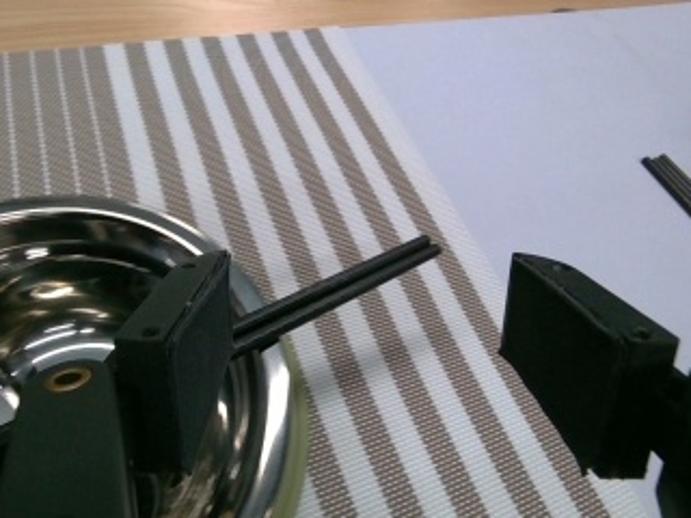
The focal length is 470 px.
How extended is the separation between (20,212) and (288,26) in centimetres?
26.1

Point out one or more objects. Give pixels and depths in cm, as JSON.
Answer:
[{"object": "steel bowl", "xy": [91, 212], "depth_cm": 14.9}, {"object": "striped placemat", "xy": [227, 119], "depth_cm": 25.4}]

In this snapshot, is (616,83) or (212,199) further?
(616,83)

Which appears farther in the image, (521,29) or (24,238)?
(521,29)

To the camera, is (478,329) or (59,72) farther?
(59,72)

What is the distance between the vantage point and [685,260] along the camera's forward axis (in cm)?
26.0

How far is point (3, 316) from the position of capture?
0.154 m

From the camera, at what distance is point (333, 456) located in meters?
0.172

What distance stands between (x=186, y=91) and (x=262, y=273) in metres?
0.125

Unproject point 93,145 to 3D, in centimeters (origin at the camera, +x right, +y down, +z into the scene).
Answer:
(-12.5, -5.7, 22.8)

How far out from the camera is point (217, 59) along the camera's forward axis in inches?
10.98

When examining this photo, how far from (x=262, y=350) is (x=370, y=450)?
69mm

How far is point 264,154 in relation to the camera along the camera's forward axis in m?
0.245

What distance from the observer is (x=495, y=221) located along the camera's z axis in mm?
250

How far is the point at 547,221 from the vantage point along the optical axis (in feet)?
0.842

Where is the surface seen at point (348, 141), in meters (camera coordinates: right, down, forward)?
(0.002, -0.065, 0.261)

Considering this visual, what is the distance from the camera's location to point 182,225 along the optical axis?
15.2cm

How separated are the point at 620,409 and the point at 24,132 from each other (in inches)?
10.48
